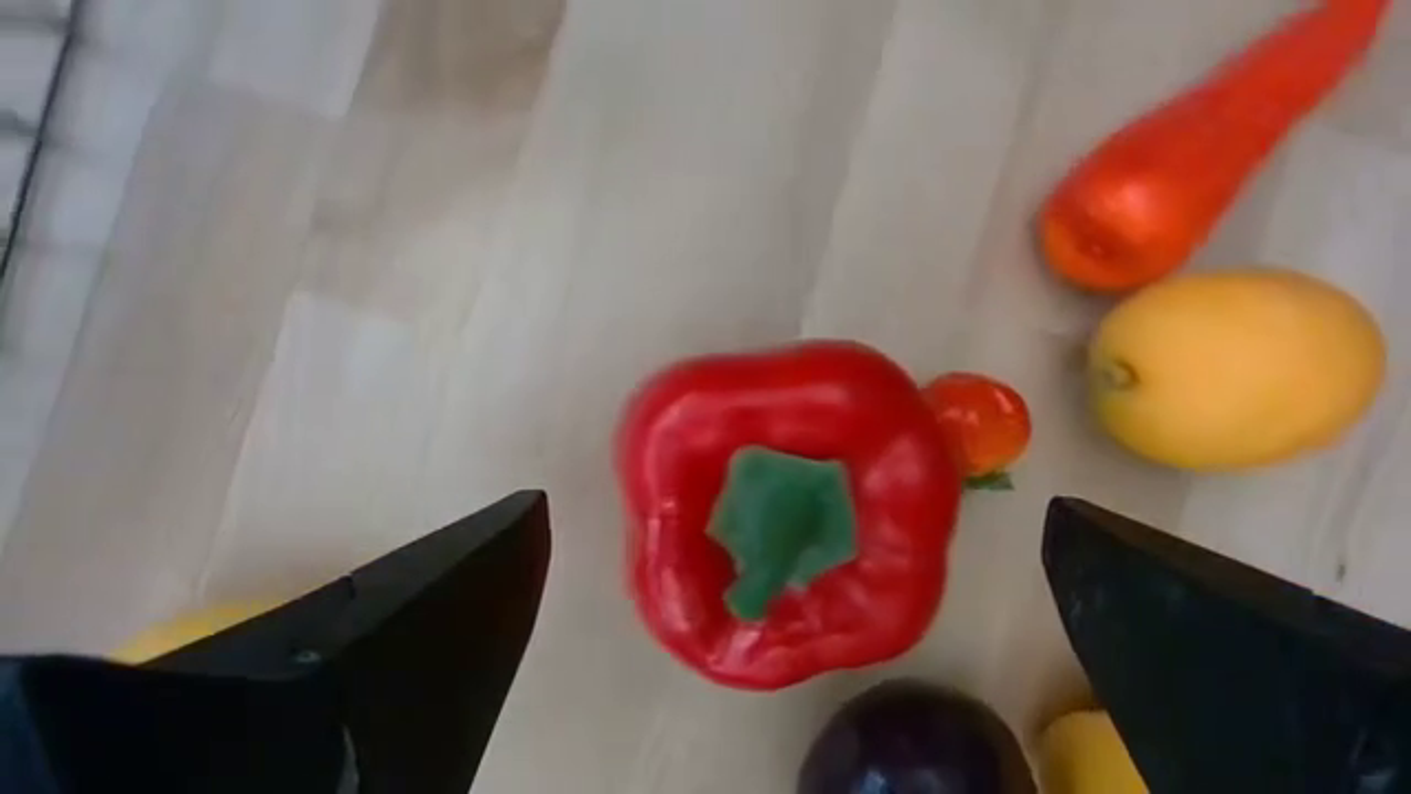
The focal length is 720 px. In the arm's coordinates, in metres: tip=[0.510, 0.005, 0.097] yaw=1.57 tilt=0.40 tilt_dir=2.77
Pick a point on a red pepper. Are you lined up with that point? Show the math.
Red pepper: pixel (790, 475)
Spot straight below the gripper: (743, 506)
Gap right in the image ≈ 0.009 m
Gap up in the image ≈ 0.006 m
Image right, in the arm's axes = (cos(yaw), sin(yaw)) = (cos(1.57), sin(1.57)) = (0.001, 1.000)
Image up, in the arm's axes = (-sin(yaw), cos(yaw)) = (-1.000, 0.001)
Move = gap right × image right + gap up × image up = 0.009 × (0.001, 1.000) + 0.006 × (-1.000, 0.001) = (-0.006, 0.009) m
New position = tip + move = (0.510, 0.005) + (-0.006, 0.009) = (0.504, 0.014) m
Distance to move = √((-0.006)² + 0.009²) = 0.011 m
Lined up (within 0.02 m)? 0.011 < 0.02, so yes
